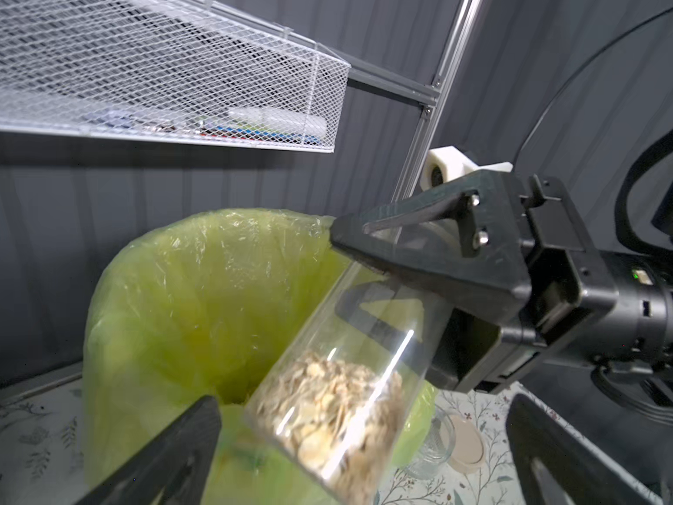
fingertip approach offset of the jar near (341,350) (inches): 0.5
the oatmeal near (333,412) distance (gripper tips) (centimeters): 1.0
